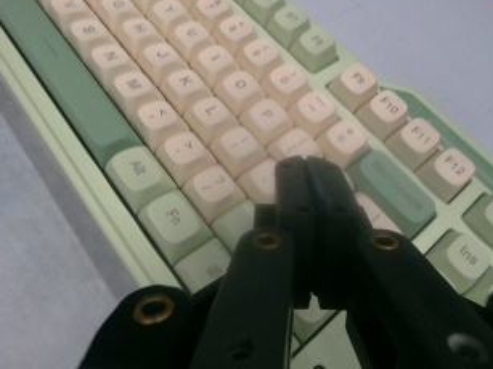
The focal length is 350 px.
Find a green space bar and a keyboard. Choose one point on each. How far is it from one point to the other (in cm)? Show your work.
Green space bar: at (90, 111), depth ≈ 13.5 cm
Keyboard: at (182, 84), depth ≈ 14.8 cm
Gap in the image plane ≈ 3.5 cm
Depth gap = 14.8 − 13.5 = 1.3 cm
Distance = √(gap in the image plane² + depth gap²) = √(3.5² + 1.3²) = 3.7 cm
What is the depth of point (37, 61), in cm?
14.3
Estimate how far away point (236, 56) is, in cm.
16.3
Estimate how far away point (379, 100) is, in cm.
15.5
